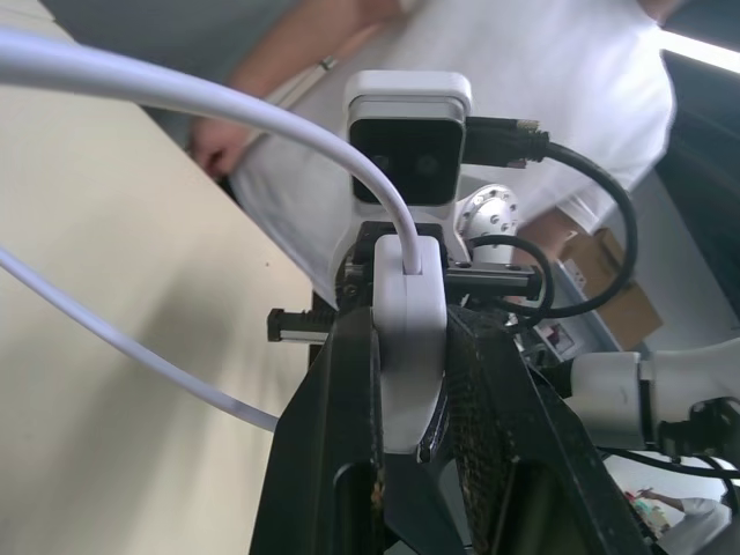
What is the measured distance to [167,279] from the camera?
1.198 ft

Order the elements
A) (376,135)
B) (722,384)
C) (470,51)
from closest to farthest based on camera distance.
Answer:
(376,135) < (722,384) < (470,51)

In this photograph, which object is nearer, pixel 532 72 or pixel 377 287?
pixel 377 287

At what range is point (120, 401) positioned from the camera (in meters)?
0.24

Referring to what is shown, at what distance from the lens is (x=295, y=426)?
0.213ft

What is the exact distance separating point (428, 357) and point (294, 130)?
0.166 ft

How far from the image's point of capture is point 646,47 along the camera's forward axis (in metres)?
0.67

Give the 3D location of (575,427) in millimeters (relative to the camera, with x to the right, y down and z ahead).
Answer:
(29, 21, 65)

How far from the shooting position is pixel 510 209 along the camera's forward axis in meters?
0.33

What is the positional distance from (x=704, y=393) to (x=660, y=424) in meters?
0.03

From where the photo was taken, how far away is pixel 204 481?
255 mm

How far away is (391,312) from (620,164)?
766 mm

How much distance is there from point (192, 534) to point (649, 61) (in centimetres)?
81.6

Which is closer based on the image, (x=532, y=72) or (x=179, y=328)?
(x=179, y=328)

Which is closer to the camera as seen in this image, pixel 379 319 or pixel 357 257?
pixel 379 319

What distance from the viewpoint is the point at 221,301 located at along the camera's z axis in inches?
16.30

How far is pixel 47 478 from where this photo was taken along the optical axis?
189mm

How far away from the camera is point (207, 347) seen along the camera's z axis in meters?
0.35

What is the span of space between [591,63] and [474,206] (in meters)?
0.49

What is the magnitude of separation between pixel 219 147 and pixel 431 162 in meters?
0.58

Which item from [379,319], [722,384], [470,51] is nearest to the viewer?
[379,319]

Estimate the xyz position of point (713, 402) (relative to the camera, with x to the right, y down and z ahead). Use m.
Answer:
(0.204, 0.073, 0.266)

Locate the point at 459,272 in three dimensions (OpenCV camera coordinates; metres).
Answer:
(0.036, -0.003, 0.185)
